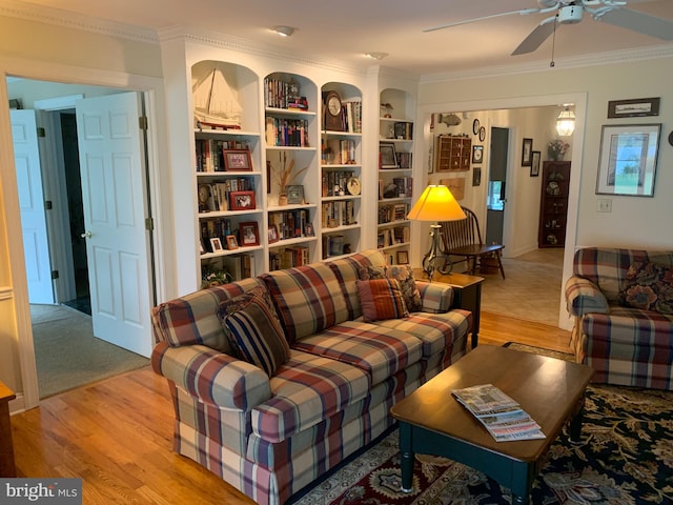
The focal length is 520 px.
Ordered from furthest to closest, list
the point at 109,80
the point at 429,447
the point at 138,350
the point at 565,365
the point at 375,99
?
the point at 375,99 > the point at 138,350 > the point at 109,80 > the point at 565,365 > the point at 429,447

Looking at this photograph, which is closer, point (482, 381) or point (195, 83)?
point (482, 381)

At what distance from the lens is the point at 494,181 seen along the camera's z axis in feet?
25.7

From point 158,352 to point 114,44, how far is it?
6.90ft

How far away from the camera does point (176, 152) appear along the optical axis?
12.0 feet

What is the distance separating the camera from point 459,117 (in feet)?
20.9

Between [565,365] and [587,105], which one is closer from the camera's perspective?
[565,365]

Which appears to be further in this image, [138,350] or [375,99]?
[375,99]

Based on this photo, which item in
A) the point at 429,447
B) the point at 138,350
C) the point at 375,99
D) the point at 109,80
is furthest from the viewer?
the point at 375,99

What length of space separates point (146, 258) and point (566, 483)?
9.87 ft

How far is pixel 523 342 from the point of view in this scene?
4379 mm

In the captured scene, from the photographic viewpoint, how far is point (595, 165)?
14.3ft

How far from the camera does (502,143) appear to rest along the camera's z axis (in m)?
7.75

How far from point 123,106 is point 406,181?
288cm

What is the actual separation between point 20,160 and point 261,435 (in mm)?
4515

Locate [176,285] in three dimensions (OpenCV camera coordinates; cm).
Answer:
(-120, 25, 388)

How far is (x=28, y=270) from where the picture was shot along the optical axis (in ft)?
18.2

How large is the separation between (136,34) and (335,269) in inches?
80.8

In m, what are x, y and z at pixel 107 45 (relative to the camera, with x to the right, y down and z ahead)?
(-1.47, -1.33, 3.33)

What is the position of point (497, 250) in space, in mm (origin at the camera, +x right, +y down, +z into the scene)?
(2050, -20, 6574)

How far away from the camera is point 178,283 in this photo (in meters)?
3.87

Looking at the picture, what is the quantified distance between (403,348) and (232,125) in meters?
2.20

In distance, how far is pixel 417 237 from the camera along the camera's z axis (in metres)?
5.62
